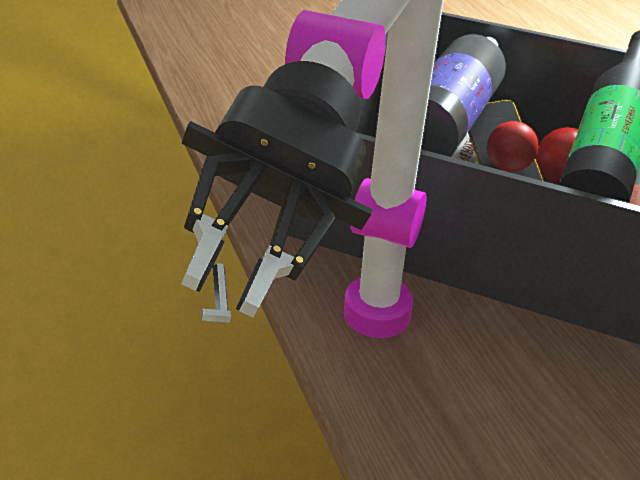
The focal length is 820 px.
In this picture, how far from the camera is the bottle at [460, 91]? In centimetres, please. A rough figure will do. Answer: 97cm
the spot at [508, 75] further from lens than the hex key at [220, 298] Answer: yes
How much distance separates the camera from the spot at [329, 69]? In centimetres, please. A rough figure will do. Answer: 57cm
what's the real distance the bottle at [460, 91] to the hex key at [220, 298]
In centimetres, please. A rough figure will do. Answer: 59cm
distance from camera to the spot at [410, 131]? In centimetres, please. A rough figure will do. Answer: 77cm
Now determine: the spot at [448, 387] or the spot at [272, 55], which is farther from the camera? Answer: the spot at [272, 55]
For this image, determine the depth of the spot at [320, 175]. In centimetres, please. A rough figure will do. Answer: 53cm
